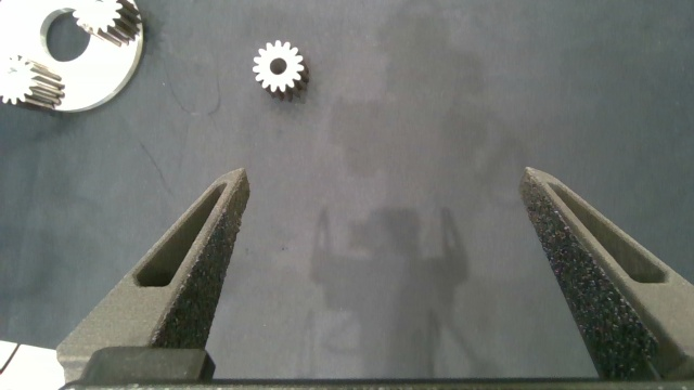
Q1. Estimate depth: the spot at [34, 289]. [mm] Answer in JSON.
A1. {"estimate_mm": 322}

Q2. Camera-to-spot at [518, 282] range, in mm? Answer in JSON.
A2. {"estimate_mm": 291}

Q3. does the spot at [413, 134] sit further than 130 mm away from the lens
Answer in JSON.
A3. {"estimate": true}

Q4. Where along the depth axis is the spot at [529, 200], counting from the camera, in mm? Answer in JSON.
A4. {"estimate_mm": 120}

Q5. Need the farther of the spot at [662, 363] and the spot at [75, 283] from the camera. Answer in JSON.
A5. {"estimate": "spot at [75, 283]"}

